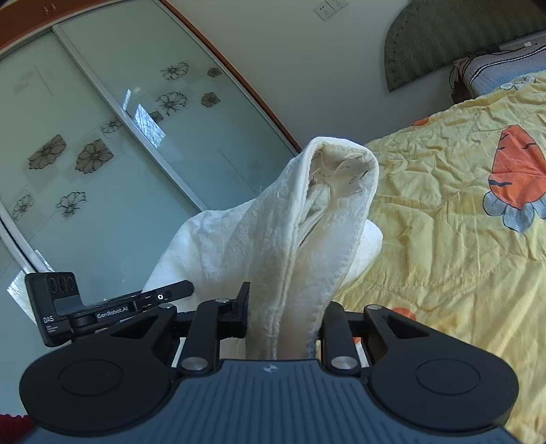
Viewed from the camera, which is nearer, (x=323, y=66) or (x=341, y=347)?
(x=341, y=347)

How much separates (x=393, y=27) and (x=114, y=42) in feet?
4.74

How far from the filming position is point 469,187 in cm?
23.4

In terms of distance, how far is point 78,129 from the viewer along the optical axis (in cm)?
85.2

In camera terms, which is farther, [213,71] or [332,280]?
[213,71]

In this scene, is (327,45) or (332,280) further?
(327,45)

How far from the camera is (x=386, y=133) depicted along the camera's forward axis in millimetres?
1222

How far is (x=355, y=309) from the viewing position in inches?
9.53

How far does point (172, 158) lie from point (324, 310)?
3.867 feet

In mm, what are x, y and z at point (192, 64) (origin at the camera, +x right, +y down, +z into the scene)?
(-462, -979, 1242)

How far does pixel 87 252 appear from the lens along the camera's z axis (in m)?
0.83

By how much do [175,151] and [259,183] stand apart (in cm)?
48.6

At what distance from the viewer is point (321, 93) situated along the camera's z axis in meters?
1.26

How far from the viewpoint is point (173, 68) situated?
1.16 m

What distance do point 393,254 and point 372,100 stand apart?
118.6 cm

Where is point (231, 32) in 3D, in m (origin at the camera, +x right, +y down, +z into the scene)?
(-0.232, -1.193, 1.209)

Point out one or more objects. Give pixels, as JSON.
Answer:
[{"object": "pants", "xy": [307, 233]}, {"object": "glass sliding wardrobe door", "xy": [102, 153]}]

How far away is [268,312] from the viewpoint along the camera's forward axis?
0.09 m
